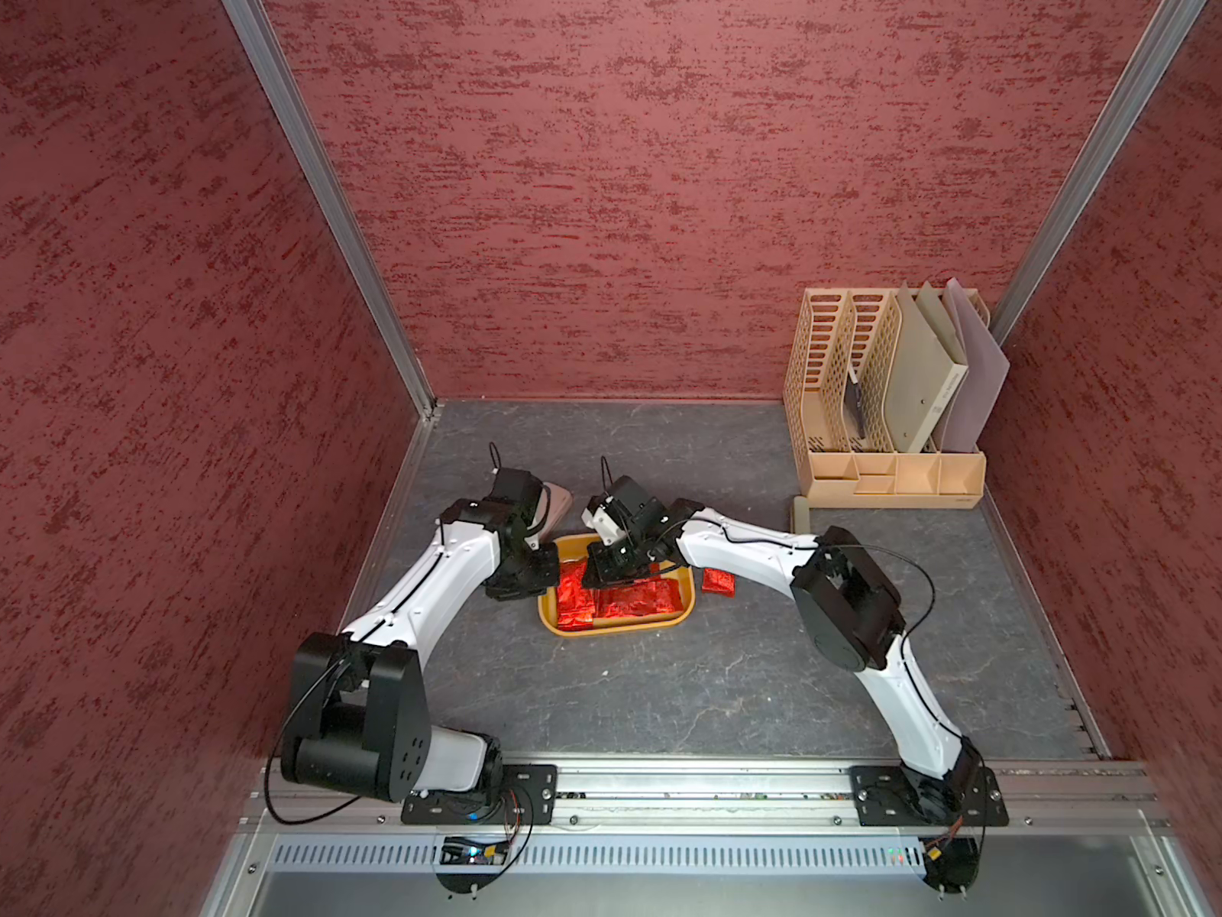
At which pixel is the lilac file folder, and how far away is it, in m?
(968, 422), 1.026 m
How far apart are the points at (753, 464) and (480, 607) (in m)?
0.582
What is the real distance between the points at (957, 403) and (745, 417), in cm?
42.4
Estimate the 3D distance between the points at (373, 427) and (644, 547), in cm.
64.1
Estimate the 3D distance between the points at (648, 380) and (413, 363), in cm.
49.5
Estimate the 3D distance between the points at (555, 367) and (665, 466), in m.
0.328
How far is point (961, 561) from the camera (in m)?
0.997
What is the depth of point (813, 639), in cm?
58.9
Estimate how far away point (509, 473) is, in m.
0.723
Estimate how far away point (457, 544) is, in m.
0.570
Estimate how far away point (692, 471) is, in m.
1.127
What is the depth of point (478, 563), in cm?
57.7
